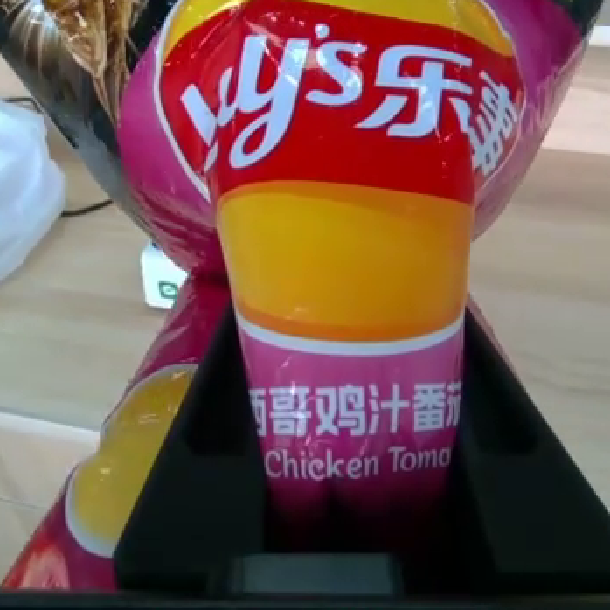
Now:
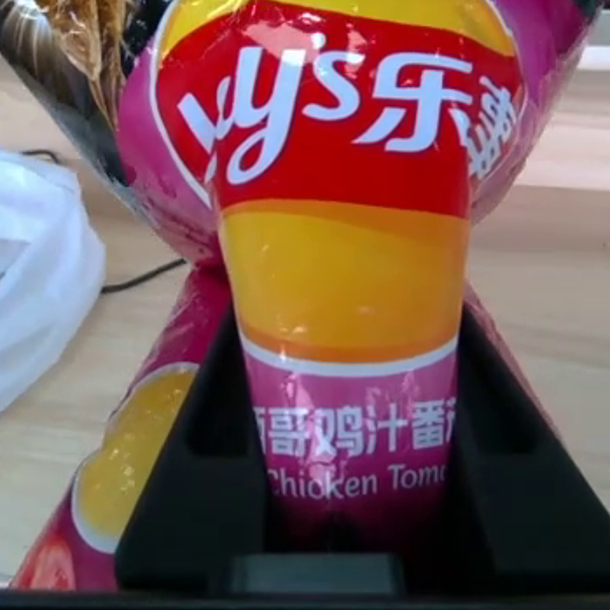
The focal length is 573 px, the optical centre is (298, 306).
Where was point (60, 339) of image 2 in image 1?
[23, 248]
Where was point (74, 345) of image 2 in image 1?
[36, 255]
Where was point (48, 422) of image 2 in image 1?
[10, 308]
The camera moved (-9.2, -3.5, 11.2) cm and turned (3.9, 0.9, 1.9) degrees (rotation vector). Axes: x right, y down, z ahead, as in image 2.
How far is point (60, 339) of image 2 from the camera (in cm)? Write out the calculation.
Match in image 1: (23, 248)
Lens distortion: small
Corrected for the turn = (23, 248) rotated by (-3.9, -0.9, -1.9) degrees = (12, 296)
Shift in x = 12 - 60 = -48 px
Pixels from centre = 12 - 298 = -286 px
Depth = (focal length * move right - pixels from centre * move ahead) / shift = (573 * (-9.2) - (-286) * 11.2) / (-48) = (-5271.6 - (-3203.2)) / (-48) = -2068.4 / (-48) = 43.1 cm
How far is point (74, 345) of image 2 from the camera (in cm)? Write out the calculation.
Match in image 1: (36, 255)
Lens distortion: small
Corrected for the turn = (36, 255) rotated by (-3.9, -0.9, -1.9) degrees = (25, 303)
Shift in x = 25 - 74 = -49 px
Pixels from centre = 25 - 298 = -273 px
Depth = (focal length * move right - pixels from centre * move ahead) / shift = (573 * (-9.2) - (-273) * 11.2) / (-49) = (-5271.6 - (-3057.6)) / (-49) = -2214 / (-49) = 45.2 cm
